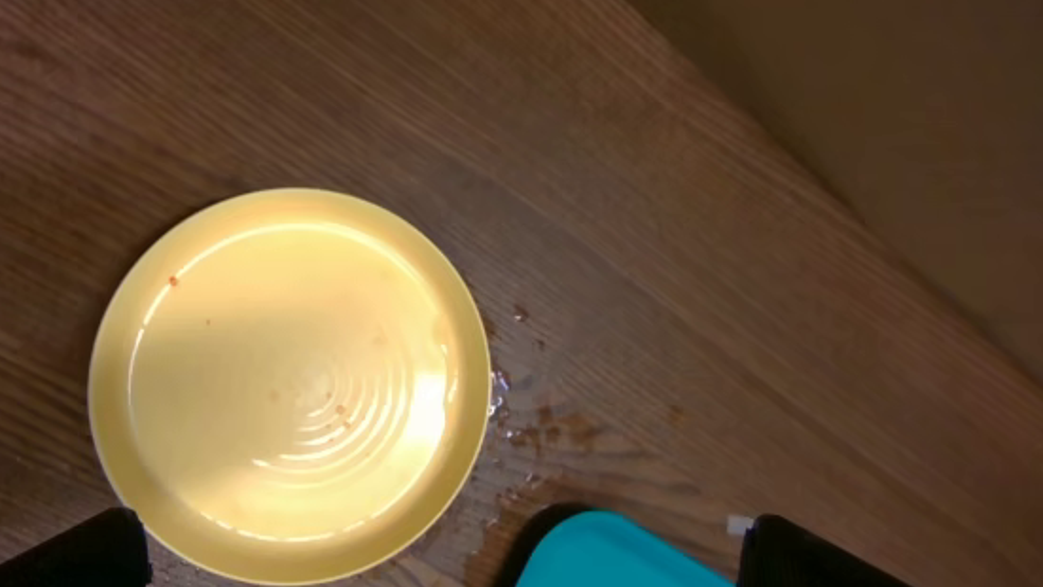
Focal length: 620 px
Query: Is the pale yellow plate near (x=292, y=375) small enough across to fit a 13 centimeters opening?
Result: No
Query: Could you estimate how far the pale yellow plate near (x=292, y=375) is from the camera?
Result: The pale yellow plate near (x=292, y=375) appears at a camera distance of 30.8 centimeters.
